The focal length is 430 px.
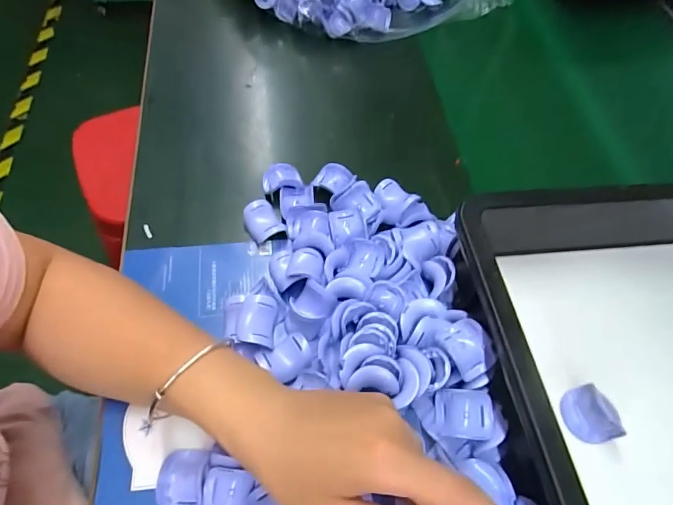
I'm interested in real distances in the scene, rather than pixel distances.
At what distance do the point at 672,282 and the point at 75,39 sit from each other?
199.7cm

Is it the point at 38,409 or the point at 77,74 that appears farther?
the point at 77,74

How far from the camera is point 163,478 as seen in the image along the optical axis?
27.6cm

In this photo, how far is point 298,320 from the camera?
13.45 inches

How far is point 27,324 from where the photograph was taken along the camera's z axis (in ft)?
0.906

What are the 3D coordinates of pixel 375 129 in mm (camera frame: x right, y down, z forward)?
(56, -179, 635)

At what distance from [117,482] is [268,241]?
0.214 metres

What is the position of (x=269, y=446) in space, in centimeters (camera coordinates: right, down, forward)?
(-3.5, 10.0, 22.1)

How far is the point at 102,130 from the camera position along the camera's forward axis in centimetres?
79.0

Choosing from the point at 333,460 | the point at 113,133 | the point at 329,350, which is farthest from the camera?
the point at 113,133

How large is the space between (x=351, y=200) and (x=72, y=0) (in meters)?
1.811

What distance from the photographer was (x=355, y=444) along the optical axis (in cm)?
20.9

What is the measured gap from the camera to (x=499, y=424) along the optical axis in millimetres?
294

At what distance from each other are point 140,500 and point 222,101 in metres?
0.410

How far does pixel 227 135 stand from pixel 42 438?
1.098ft

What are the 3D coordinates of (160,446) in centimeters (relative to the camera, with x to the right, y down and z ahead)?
(-12.2, 13.4, 29.3)

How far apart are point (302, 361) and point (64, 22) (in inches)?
74.47

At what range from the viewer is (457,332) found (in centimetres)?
31.6

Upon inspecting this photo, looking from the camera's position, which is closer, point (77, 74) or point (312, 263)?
point (312, 263)

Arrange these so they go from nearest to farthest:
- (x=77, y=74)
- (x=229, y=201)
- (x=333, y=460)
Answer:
(x=333, y=460) < (x=229, y=201) < (x=77, y=74)

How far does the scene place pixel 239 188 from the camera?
1.577 feet

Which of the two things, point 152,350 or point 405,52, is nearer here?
point 152,350

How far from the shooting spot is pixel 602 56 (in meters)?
0.702
